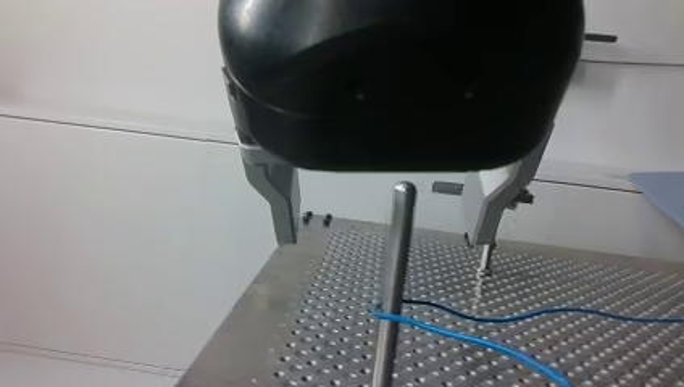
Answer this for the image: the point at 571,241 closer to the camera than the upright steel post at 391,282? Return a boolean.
false
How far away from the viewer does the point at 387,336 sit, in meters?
Around 0.271 m.
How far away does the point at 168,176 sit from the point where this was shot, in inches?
49.0 in from the camera.
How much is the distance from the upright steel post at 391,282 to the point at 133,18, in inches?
Estimated: 56.5 in.
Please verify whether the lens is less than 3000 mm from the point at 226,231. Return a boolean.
true
